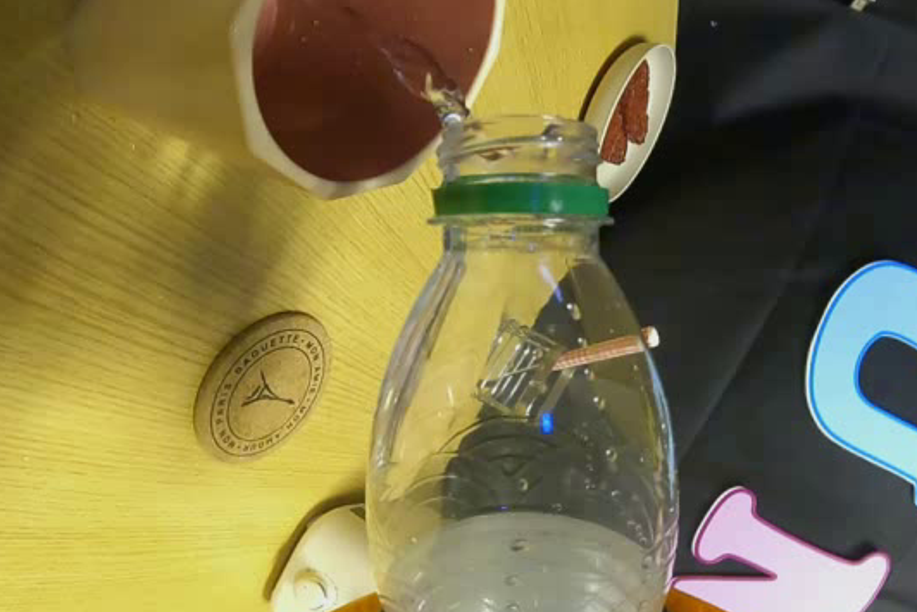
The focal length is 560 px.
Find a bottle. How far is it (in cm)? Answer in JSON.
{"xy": [519, 443], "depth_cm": 9.2}
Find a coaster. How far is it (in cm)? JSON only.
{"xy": [259, 392], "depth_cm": 26.7}
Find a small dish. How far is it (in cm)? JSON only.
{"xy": [648, 50], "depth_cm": 45.6}
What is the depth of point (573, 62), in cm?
39.0
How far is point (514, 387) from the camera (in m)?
0.09
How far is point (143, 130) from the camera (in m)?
0.14
